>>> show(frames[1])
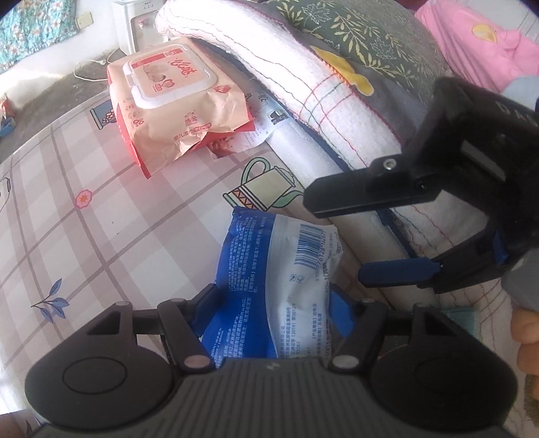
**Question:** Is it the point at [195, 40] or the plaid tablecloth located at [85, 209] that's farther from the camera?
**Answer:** The point at [195, 40] is further away.

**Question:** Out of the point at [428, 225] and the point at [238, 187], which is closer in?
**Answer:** The point at [428, 225] is closest.

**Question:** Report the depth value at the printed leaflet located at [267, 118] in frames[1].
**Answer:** Estimated at 9.0 in.

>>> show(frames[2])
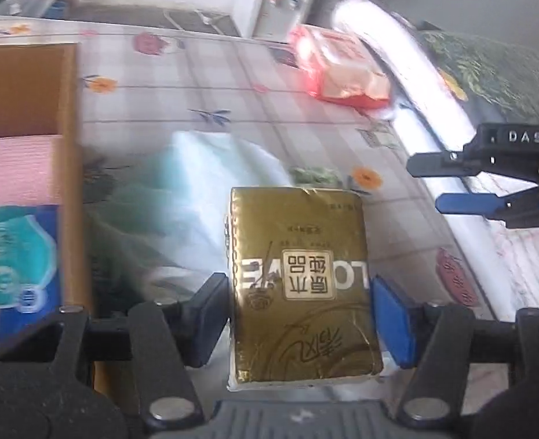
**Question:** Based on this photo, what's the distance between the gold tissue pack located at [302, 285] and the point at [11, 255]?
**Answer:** It's about 8.7 in.

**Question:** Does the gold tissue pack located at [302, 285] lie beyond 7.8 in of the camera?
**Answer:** no

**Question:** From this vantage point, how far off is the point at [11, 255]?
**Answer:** Depth: 10.1 in.

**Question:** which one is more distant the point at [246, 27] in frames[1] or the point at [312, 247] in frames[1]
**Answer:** I'd go with the point at [246, 27] in frames[1].

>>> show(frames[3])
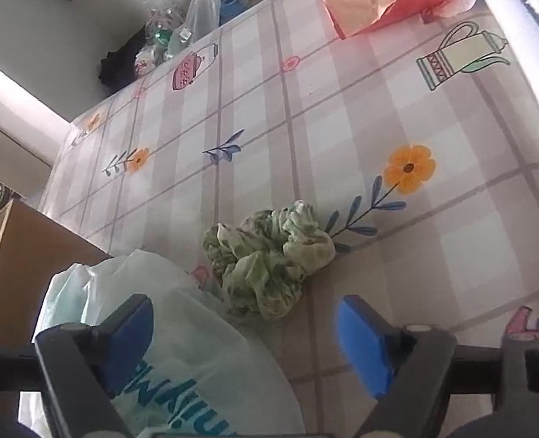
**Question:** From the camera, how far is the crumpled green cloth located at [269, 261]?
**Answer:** Close to 11.2 in.

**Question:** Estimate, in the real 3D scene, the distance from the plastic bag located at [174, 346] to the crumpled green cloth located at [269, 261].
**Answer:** Close to 3.0 in.

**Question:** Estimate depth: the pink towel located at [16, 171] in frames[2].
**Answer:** Around 12.9 in.

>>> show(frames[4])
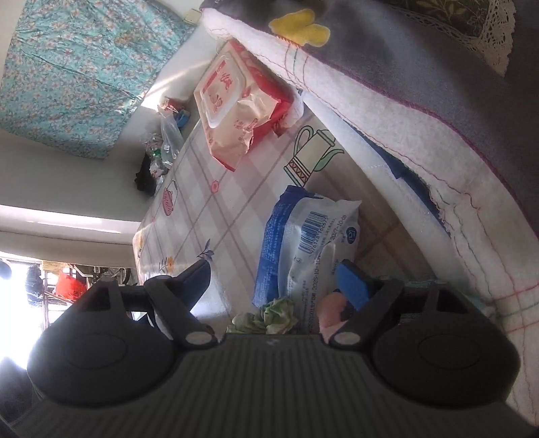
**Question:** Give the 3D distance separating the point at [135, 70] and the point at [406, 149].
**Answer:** My estimate is 67.8 in.

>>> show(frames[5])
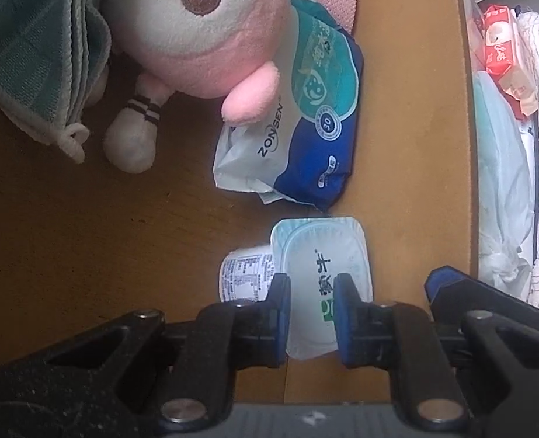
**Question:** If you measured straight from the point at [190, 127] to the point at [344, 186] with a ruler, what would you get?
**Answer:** About 4.0 in.

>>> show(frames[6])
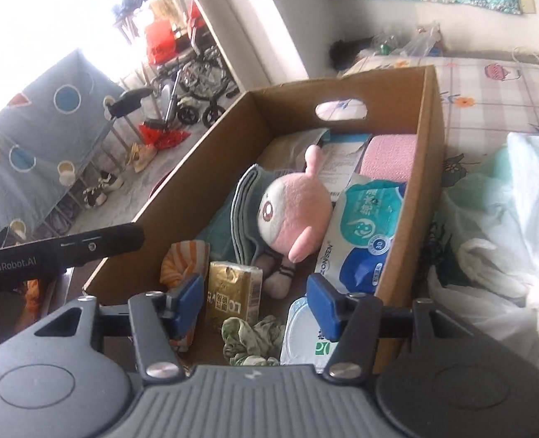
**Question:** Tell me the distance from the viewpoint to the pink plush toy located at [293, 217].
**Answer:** The camera is 11.7 in from the pink plush toy located at [293, 217].

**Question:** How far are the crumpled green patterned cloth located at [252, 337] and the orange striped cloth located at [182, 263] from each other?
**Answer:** About 4.9 in, straight-line.

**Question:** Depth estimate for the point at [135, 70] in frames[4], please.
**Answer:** That's 50.7 in.

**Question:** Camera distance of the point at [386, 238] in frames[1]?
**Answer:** I'd say 8.0 in.

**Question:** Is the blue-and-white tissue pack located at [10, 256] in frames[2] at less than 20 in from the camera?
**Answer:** yes

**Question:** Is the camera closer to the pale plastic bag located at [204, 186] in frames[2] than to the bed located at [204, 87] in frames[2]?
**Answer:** yes

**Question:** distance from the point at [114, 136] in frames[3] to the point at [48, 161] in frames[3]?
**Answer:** Roughly 55.0 in in a straight line.

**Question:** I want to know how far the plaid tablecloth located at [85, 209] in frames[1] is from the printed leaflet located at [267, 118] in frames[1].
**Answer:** Estimated: 7.8 in.

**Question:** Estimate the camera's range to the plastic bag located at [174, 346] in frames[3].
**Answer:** Somewhere near 9.7 in.

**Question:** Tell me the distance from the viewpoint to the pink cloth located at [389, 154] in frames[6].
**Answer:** 15.7 in, roughly.

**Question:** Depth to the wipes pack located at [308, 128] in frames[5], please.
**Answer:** Close to 9.3 in.

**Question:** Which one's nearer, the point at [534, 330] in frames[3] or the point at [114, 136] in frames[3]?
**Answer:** The point at [534, 330] in frames[3] is in front.

